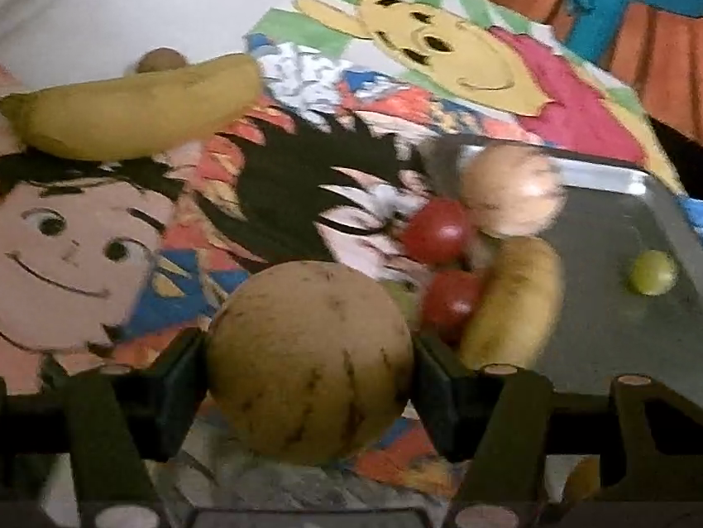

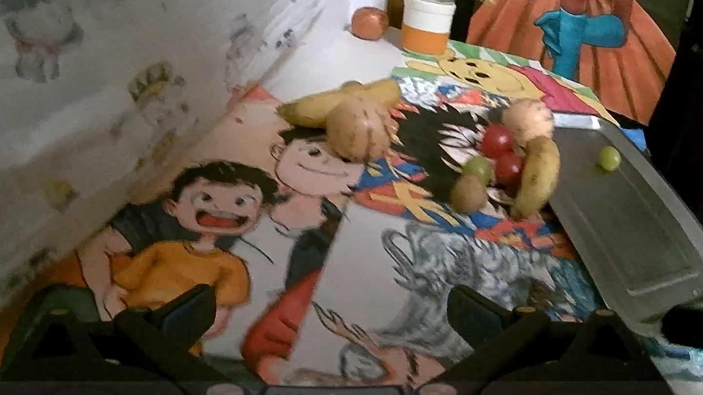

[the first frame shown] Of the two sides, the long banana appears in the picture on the left.
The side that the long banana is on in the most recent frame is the right.
